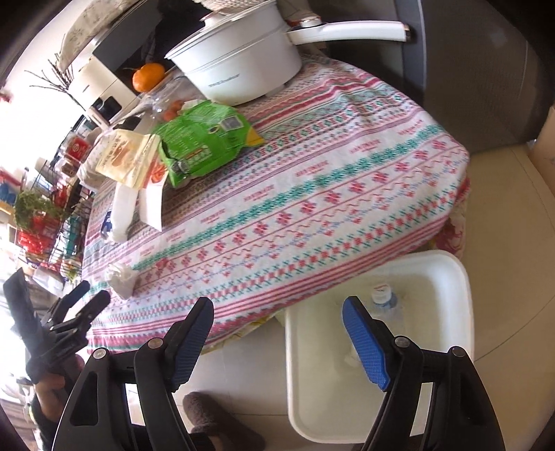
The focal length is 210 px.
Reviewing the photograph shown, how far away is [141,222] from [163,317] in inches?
7.87

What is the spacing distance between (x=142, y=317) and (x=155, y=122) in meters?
0.481

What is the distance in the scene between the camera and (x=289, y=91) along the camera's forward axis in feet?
1.016

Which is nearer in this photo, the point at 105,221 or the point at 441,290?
the point at 441,290

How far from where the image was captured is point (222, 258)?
24.1cm

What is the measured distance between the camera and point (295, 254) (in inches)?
8.13

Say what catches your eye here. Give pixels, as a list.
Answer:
- clear bottle [383,305]
- white bin [465,333]

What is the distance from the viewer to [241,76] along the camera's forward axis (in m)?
0.271

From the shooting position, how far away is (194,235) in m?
0.272

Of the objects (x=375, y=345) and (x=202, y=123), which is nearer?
(x=375, y=345)

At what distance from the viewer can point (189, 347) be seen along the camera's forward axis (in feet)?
0.257

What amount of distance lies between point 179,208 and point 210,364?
0.458 m

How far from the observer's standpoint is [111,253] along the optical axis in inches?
13.96

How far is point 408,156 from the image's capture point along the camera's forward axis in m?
0.187

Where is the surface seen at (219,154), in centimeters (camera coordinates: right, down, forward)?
(-7.8, -11.5, 25.2)

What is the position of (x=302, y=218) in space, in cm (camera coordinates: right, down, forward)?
(2.4, -2.6, 21.8)

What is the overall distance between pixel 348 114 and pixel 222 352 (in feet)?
1.995

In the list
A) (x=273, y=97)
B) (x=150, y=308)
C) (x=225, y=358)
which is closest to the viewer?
(x=150, y=308)
